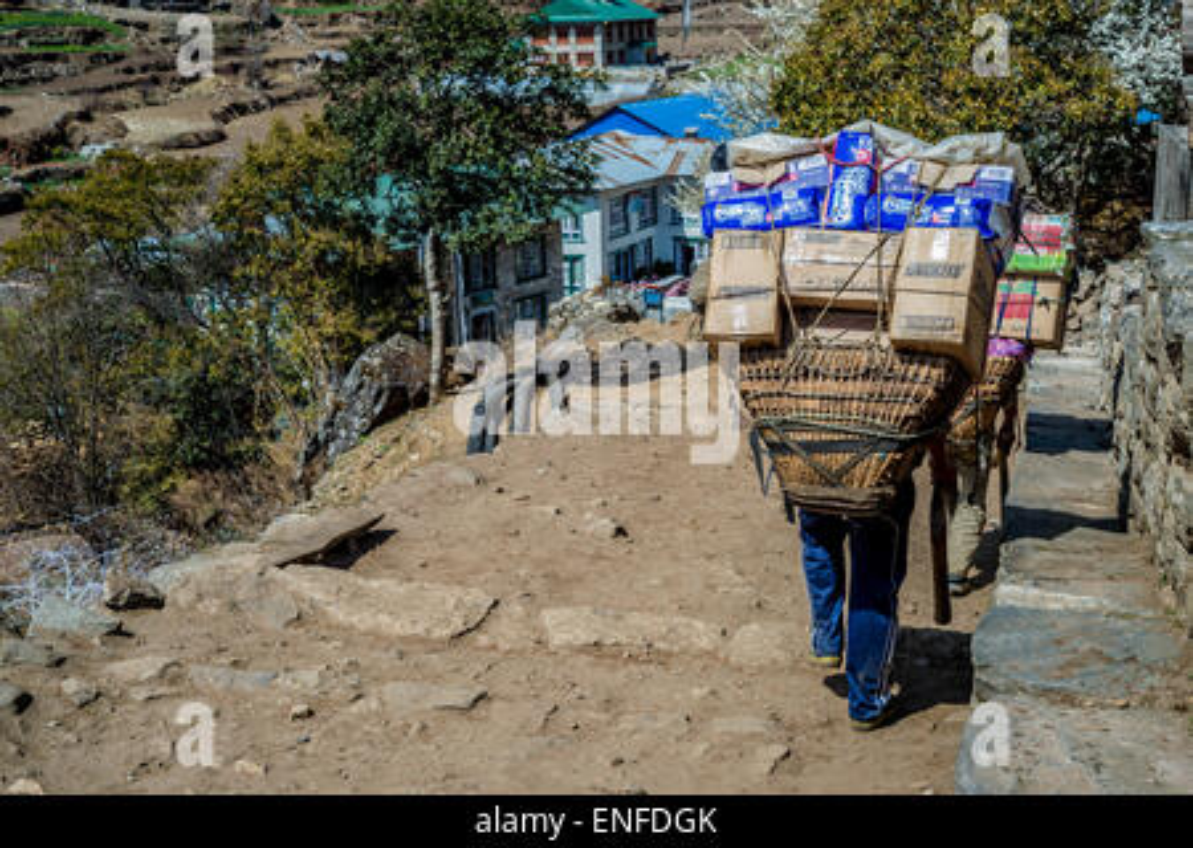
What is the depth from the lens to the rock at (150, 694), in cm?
503.1
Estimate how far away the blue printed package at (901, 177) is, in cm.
443.4
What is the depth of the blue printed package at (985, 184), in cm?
432.0
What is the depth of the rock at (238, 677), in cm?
518.0
